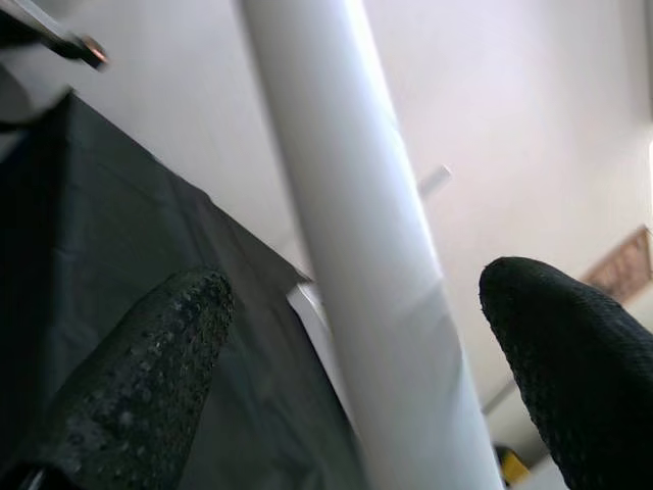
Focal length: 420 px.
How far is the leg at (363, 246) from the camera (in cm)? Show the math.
True span ≈ 2.9 cm
Opposite edges: (310, 261), (428, 229)
Span in the image = √((428 - 310)² + (261 - 229)²) = 122 px
Distance = focal length · true span / span in the image = 420 · 2.9 / 122 = 10.0 cm
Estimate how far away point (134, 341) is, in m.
0.067
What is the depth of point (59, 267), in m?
0.343
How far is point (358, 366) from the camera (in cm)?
9.0
